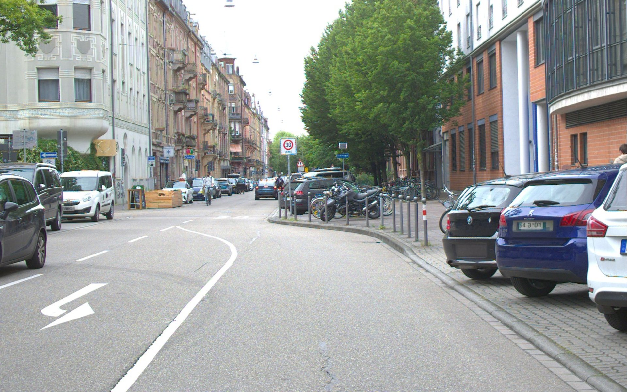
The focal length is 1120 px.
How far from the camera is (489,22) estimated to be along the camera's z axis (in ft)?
185

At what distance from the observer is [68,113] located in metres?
56.4

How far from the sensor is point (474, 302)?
1321 centimetres

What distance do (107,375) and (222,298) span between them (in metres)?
5.26

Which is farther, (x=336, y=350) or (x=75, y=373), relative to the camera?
(x=336, y=350)

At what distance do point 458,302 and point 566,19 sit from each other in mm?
22793

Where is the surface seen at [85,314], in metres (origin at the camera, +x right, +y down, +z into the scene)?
(-2.45, 1.32, 12.14)

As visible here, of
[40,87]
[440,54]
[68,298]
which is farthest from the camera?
[40,87]

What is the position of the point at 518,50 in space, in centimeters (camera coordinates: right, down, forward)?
(927, -630, 5003)

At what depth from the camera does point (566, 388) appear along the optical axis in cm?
778

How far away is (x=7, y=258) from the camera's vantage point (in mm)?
17049

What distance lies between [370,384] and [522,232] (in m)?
4.29

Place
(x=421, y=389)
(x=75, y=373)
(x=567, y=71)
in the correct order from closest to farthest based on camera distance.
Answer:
(x=421, y=389) → (x=75, y=373) → (x=567, y=71)

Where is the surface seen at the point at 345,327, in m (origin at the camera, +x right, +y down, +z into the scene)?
(0.34, 1.33, 11.07)

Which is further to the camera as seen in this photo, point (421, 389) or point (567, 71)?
point (567, 71)

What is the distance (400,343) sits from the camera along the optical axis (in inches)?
392

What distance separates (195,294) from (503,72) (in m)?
40.7

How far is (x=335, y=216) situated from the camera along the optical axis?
3444cm

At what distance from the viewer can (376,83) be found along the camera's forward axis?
176ft

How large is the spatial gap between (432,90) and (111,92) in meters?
17.3

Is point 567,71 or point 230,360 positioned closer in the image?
point 230,360

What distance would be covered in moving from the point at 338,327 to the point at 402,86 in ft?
133

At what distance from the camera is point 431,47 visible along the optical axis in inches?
1984
